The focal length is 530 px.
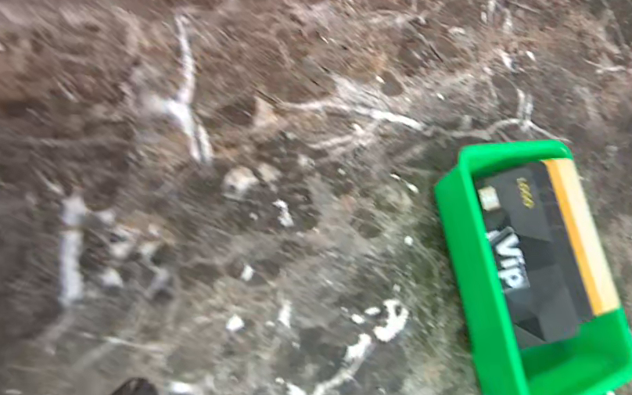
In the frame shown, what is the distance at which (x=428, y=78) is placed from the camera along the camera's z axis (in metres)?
0.33

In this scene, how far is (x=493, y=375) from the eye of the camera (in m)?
0.28

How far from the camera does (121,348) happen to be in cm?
23.1

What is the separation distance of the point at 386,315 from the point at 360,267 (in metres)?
0.03

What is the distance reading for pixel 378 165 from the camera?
29.9cm

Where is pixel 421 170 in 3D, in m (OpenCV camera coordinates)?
(0.064, -0.016, 0.311)

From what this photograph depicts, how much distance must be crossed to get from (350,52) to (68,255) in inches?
6.76

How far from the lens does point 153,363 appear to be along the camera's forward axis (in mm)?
233

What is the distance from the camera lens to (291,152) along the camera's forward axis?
0.913 feet

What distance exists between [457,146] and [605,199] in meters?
0.15

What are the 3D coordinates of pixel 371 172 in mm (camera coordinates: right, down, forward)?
(32, -15, 296)

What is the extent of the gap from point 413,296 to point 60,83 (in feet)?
0.63

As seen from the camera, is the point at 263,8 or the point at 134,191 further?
the point at 263,8

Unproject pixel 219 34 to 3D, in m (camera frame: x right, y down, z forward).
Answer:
(-0.048, -0.080, 0.277)

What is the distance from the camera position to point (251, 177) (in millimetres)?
267

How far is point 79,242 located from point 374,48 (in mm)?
184

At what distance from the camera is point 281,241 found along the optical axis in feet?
0.87

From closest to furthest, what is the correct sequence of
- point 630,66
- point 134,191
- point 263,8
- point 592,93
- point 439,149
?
1. point 134,191
2. point 263,8
3. point 439,149
4. point 592,93
5. point 630,66

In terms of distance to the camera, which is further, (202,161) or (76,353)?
(202,161)

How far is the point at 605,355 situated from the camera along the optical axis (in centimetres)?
29.9

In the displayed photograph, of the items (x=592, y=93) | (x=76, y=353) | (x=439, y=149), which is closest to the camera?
(x=76, y=353)

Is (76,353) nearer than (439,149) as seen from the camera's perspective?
Yes

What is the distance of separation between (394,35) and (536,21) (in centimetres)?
15.6
